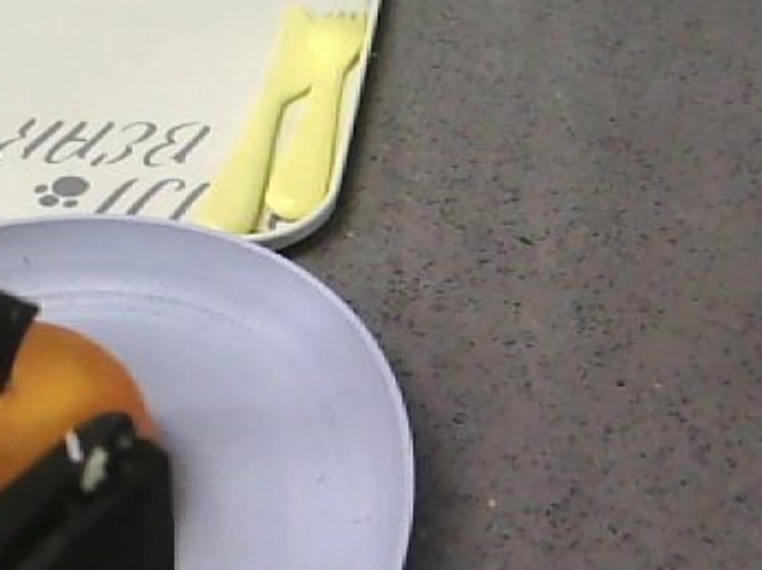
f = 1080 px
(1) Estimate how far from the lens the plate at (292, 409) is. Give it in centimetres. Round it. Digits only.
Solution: 33
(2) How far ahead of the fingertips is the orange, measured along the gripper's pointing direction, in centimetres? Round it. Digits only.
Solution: 13
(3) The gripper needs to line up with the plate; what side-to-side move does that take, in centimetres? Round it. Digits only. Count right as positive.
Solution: -6
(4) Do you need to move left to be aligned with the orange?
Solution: yep
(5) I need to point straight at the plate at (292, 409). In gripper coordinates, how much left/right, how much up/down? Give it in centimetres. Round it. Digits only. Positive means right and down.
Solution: -6, 11
